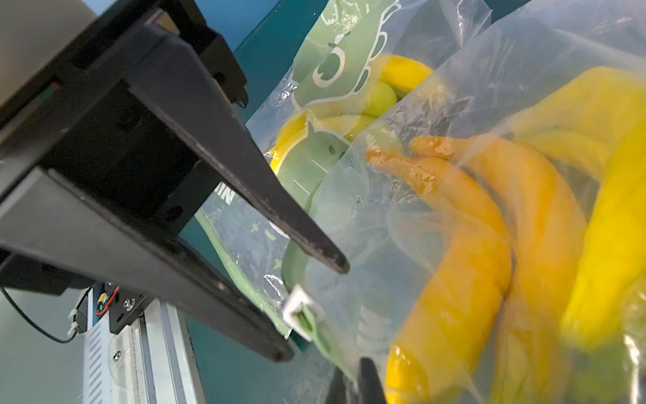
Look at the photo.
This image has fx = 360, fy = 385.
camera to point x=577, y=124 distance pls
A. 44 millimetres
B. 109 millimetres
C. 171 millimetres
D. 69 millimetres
C. 171 millimetres
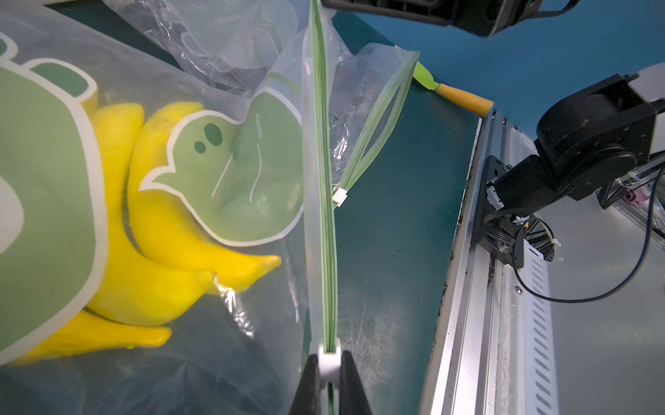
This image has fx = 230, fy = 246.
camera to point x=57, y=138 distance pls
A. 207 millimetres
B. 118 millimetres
B. 118 millimetres
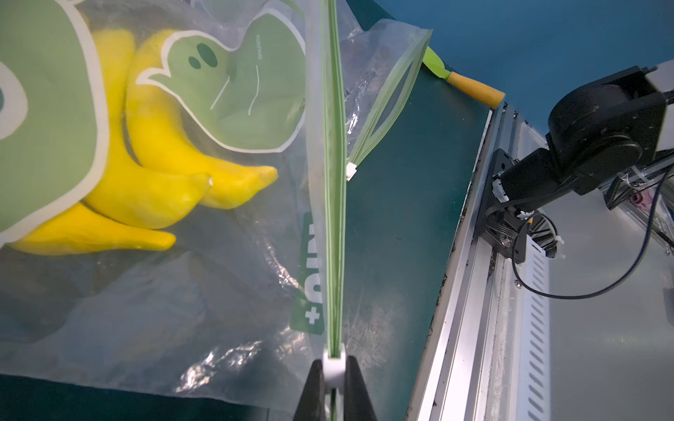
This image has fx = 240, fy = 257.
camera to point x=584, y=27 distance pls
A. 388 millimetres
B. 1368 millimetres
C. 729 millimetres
A. 388 millimetres
